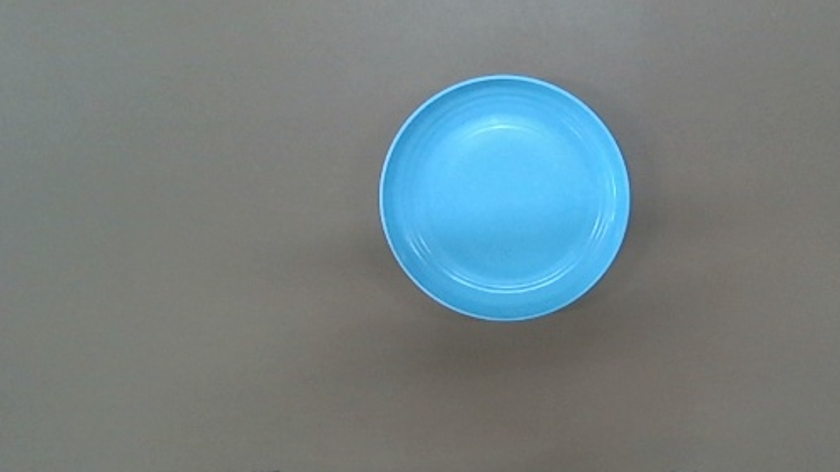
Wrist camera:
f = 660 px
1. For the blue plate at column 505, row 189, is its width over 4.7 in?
Yes.
